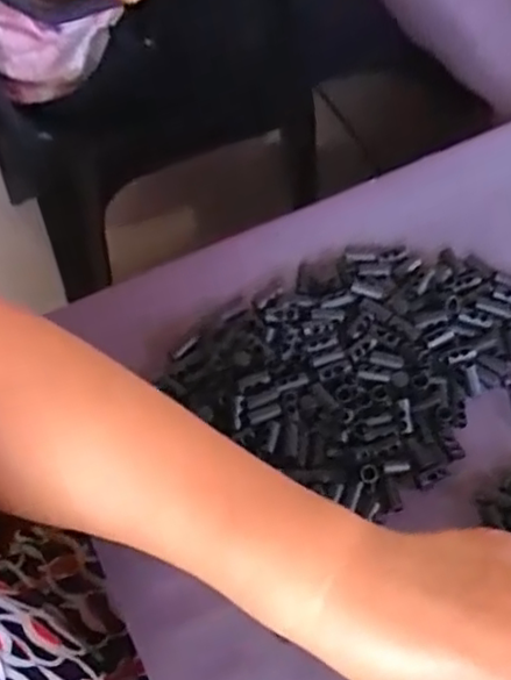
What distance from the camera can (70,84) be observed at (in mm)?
811

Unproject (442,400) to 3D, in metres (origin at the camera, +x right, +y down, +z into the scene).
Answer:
(0.100, 0.034, 0.381)

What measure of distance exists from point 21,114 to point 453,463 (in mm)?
660

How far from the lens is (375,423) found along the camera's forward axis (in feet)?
1.226

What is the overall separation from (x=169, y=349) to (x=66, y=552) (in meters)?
0.141

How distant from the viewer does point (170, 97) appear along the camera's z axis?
81.6 cm

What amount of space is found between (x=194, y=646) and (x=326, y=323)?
18.8cm

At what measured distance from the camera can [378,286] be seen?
422 millimetres

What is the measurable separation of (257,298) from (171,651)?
202mm

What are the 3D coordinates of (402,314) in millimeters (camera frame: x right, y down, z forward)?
(81, -10, 407)

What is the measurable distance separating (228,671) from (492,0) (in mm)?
553

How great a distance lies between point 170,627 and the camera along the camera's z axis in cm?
33.2

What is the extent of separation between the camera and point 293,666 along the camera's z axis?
0.305 m

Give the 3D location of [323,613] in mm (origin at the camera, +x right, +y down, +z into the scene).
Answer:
(26, 106, 260)

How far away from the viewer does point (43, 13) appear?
0.657 meters

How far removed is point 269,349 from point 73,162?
1.840ft

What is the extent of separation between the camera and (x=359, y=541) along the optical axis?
273 mm

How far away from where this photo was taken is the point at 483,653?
0.797ft
